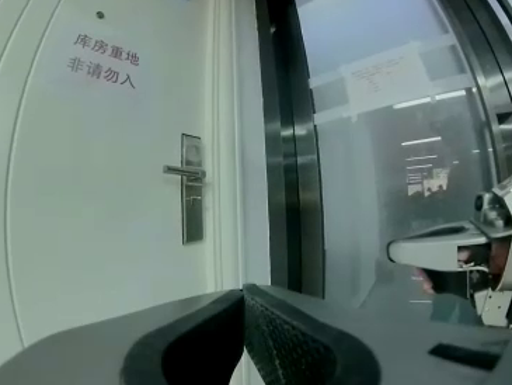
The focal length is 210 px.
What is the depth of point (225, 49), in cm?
77.9
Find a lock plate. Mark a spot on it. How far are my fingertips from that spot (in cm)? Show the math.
Where the fingertips would meet: at (258, 282), depth ≈ 11.0 cm
Lock plate: at (190, 193), depth ≈ 62.9 cm
Ahead = object depth - fingertip depth = 62.9 - 11.0 = 51.9 cm
Right of the fingertips ≈ -17.3 cm
Down from the fingertips ≈ -2.9 cm
Total distance = √(ahead² + right² + down²) = √(51.9² + (-17.3)² + (-2.9)²) = 54.8 cm
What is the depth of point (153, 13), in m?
0.581
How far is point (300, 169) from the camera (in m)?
0.949
